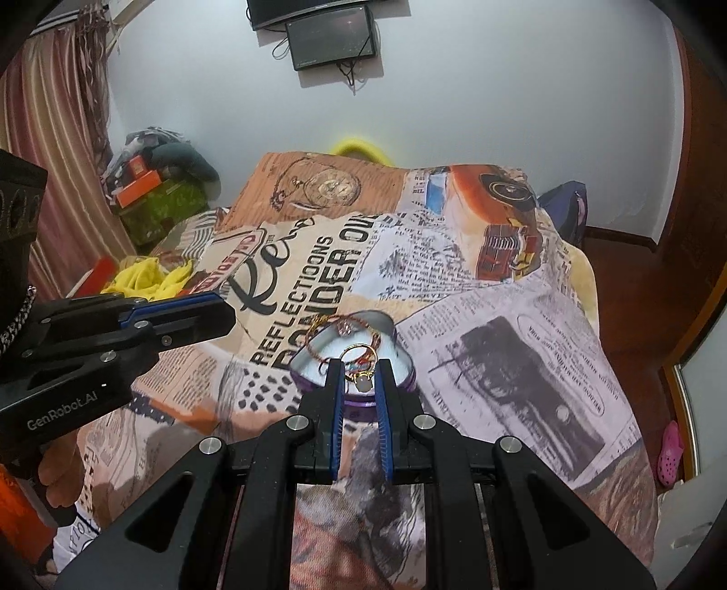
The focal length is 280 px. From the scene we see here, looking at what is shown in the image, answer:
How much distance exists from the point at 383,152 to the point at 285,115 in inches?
21.93

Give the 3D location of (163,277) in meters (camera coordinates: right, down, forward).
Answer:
(-0.523, -0.061, 0.640)

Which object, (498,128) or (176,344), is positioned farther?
(498,128)

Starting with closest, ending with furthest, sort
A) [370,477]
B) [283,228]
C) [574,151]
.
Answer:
[370,477]
[283,228]
[574,151]

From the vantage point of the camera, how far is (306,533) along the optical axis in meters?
0.138

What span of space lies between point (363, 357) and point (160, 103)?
80.28 inches

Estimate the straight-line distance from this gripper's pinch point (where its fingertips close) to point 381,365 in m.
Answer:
0.019

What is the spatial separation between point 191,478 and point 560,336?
299 mm

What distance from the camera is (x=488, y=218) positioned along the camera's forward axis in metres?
0.525

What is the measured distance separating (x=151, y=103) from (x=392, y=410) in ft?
7.125

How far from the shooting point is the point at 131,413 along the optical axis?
195mm

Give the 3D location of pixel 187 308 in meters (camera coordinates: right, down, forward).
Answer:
(-0.076, 0.004, 0.113)

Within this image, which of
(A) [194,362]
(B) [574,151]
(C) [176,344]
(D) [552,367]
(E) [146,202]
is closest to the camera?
(C) [176,344]

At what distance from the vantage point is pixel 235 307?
32.8 cm

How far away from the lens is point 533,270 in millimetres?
334

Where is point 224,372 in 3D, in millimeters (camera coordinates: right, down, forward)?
(-131, 73, 254)

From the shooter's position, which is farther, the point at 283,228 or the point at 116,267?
the point at 116,267

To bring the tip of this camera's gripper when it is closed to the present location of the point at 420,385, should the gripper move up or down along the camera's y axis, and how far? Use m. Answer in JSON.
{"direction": "down", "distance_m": 0.034}

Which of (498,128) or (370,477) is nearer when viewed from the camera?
(370,477)

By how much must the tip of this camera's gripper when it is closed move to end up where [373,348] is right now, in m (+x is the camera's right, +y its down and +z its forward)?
(0.015, 0.004, 0.105)

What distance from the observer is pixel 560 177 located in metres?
1.095

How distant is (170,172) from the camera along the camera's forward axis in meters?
1.238

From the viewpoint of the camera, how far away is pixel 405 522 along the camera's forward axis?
134 millimetres

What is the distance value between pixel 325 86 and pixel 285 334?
132.8 centimetres

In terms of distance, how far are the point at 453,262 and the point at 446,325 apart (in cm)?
12.4

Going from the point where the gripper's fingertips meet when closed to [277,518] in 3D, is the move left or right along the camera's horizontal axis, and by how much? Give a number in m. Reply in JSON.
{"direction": "left", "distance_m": 0.017}

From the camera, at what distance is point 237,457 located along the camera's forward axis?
64mm
